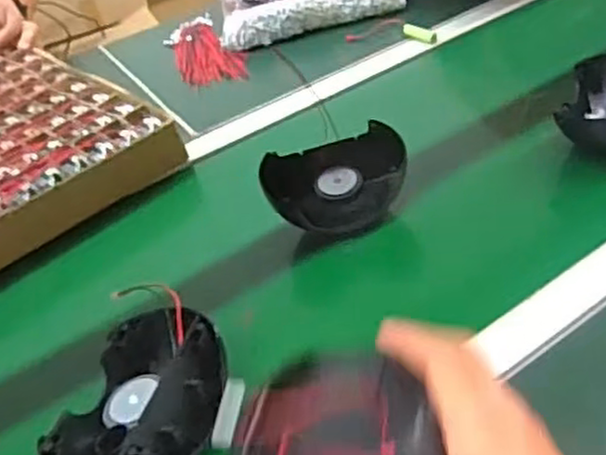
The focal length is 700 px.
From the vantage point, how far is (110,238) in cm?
78.3

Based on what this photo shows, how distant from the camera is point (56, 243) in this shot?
74.9 cm

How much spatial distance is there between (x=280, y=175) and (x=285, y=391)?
0.888ft

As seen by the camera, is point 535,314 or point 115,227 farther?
point 115,227

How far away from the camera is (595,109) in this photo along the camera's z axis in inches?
26.66

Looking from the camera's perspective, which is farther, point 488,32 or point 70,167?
point 488,32

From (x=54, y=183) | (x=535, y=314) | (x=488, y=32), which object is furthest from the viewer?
(x=488, y=32)

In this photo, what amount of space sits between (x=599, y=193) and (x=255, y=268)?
0.356 meters

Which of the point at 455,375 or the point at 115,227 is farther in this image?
the point at 115,227

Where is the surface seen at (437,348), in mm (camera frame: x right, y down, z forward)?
(71, 62, 360)

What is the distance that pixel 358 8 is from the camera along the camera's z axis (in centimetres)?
98.5

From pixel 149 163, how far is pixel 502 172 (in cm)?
37.8

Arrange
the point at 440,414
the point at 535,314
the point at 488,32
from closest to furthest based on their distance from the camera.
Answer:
the point at 440,414, the point at 535,314, the point at 488,32

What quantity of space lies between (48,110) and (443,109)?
480 millimetres

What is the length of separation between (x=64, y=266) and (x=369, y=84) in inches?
16.26

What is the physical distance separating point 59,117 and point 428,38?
1.521 ft

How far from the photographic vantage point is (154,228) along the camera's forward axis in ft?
2.644

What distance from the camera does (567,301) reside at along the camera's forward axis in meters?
0.527

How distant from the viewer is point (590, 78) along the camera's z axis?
681 millimetres

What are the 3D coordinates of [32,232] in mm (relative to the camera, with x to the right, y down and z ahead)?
(-259, 3, 722)

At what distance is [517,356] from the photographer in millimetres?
499

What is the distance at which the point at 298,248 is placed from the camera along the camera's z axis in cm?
68.2

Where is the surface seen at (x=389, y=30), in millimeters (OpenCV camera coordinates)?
(123, -276, 954)
